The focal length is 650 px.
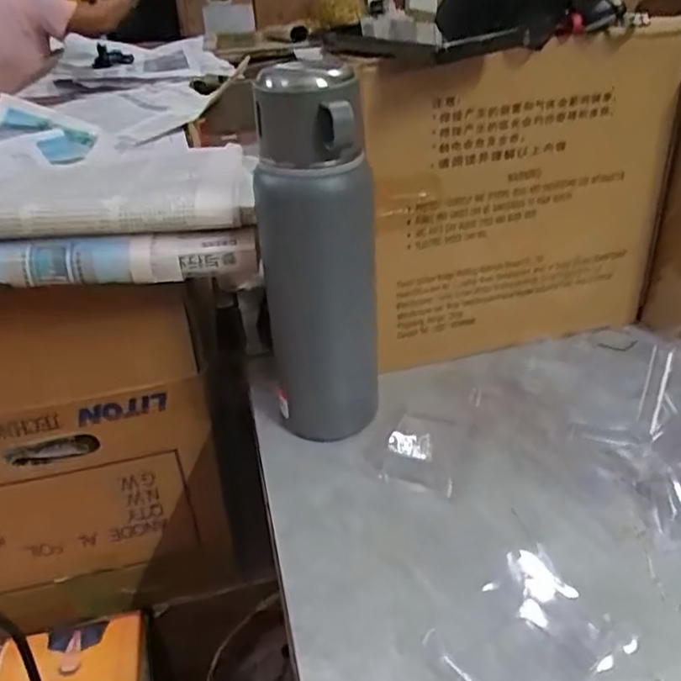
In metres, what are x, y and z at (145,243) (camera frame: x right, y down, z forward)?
(-0.149, -0.074, 0.494)

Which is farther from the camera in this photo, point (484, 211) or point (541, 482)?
point (484, 211)

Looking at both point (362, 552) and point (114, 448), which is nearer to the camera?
point (362, 552)

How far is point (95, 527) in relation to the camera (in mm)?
718

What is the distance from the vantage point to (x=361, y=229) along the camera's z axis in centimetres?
43.9

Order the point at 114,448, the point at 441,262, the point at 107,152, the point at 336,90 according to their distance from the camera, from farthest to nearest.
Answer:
the point at 107,152 → the point at 114,448 → the point at 441,262 → the point at 336,90

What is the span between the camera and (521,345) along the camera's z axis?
0.62 metres

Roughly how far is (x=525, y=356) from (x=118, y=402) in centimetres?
39.9

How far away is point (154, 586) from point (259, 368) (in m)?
0.34

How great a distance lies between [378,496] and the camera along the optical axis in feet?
1.53

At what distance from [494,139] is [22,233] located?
0.37m

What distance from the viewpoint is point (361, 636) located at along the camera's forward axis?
37.6cm

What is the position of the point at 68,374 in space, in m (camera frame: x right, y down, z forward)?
(-0.262, 0.033, 0.622)

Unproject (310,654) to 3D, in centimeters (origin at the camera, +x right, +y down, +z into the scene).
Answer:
(-1.7, 17.9, 36.8)

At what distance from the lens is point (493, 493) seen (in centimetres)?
46.3

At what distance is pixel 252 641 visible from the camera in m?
0.73

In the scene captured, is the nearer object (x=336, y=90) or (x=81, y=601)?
(x=336, y=90)

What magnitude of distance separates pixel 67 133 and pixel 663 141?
2.440 feet

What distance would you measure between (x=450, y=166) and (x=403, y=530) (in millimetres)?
286

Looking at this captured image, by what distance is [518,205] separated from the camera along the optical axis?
0.56 m

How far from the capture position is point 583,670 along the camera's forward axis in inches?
13.74

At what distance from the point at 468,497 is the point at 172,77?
1104 mm

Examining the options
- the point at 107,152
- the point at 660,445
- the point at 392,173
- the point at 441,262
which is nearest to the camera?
the point at 660,445
